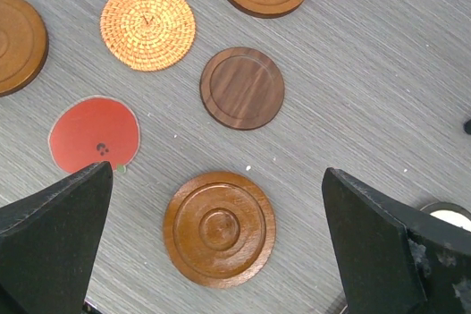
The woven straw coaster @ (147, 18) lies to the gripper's left.
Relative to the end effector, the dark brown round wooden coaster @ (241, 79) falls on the right.
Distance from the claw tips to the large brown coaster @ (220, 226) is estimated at 23.7 centimeters.
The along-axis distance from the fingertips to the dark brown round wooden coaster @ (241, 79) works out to 21.9 centimeters.
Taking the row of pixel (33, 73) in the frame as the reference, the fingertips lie below it.
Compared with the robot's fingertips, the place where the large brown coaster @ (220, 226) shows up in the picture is lower.
